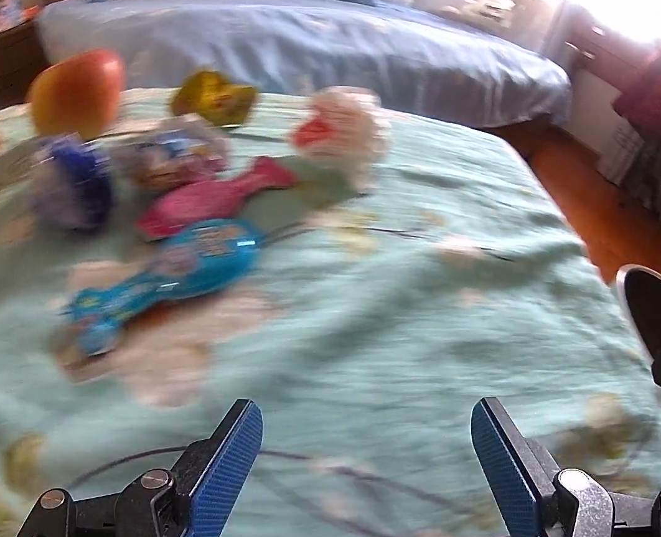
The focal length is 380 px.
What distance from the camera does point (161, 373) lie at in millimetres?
143

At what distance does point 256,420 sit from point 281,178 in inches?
6.93

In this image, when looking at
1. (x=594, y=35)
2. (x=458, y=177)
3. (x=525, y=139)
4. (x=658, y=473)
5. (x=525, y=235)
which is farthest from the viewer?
(x=594, y=35)

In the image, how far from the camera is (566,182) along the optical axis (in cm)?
162.2

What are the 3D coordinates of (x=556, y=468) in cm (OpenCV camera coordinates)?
(5.3, 4.6, 7.0)

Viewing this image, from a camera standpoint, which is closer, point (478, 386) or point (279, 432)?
point (279, 432)

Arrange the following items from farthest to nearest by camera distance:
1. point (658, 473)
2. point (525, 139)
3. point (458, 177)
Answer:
point (525, 139)
point (458, 177)
point (658, 473)

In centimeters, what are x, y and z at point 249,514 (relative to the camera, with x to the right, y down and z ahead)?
(-2.9, 8.2, 10.8)

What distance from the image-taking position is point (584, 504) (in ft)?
0.178

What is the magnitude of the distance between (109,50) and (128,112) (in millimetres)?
242

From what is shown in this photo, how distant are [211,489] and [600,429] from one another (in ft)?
0.586

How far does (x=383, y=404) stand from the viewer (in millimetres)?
148

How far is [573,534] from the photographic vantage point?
1.86 inches

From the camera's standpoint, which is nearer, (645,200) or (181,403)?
(181,403)

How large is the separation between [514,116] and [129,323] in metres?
1.283

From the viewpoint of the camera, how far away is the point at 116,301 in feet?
0.514

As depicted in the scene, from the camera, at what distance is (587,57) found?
179.0 cm

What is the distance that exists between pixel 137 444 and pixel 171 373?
0.034 metres

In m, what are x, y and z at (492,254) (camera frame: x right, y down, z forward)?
(0.097, -0.010, 0.216)

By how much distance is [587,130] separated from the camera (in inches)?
79.37

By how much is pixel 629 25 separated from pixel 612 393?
2641 mm

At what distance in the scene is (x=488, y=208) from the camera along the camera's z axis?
0.274 metres

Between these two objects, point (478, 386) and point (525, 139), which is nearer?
point (478, 386)
